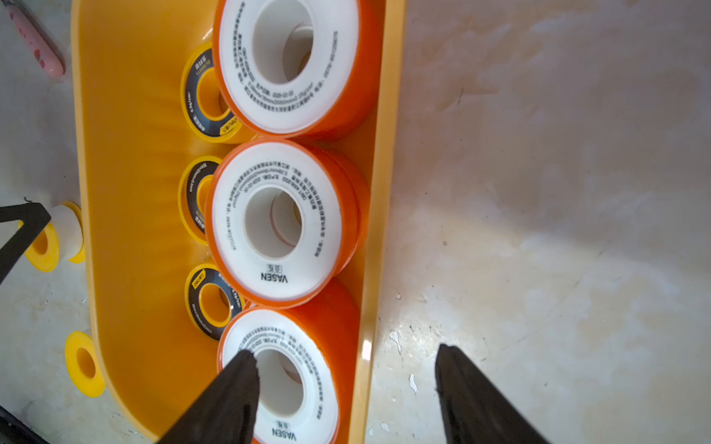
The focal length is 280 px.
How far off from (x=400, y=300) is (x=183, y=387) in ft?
0.483

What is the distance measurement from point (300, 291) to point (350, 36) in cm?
10.1

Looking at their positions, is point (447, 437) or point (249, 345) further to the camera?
point (249, 345)

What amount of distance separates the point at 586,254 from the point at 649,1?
101 millimetres

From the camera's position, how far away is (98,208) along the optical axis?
0.156 metres

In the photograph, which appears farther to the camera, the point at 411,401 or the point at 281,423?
the point at 411,401

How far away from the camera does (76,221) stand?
10.21 inches

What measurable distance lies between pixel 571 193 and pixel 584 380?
8.6 cm

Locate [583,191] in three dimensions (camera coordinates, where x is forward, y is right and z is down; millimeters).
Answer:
(131, 105, -14)

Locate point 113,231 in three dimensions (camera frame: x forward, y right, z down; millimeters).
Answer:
(164, -145, 5)

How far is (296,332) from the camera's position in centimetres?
13.1

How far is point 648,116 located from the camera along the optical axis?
0.120 metres

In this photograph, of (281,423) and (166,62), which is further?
(166,62)

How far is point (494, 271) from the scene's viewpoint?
5.87 inches

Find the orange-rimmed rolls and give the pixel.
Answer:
(279, 219)

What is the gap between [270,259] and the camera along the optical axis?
5.20 inches

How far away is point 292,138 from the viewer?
0.401ft

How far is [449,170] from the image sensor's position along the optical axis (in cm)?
14.8
